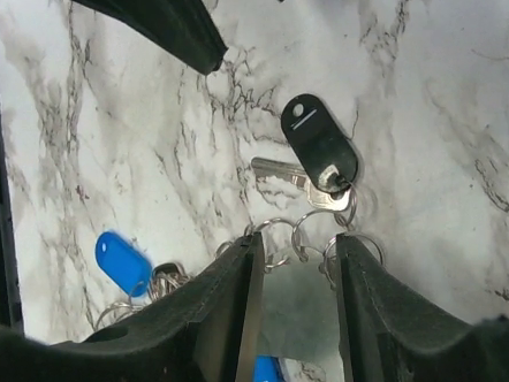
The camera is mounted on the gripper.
If the image is turned a quarter turn counterclockwise, does the blue tag seen at [129, 269] end up lower or higher than the silver key seen at [264, 167]?
lower
Which has fewer pixel columns between it and the image's right edge: the blue tag seen at [129, 269] or the silver key seen at [264, 167]?
the silver key
Measuring distance in pixels from the image's bottom edge, which of the silver key seen at [264, 167] or the blue tag seen at [129, 269] is farther?
the silver key
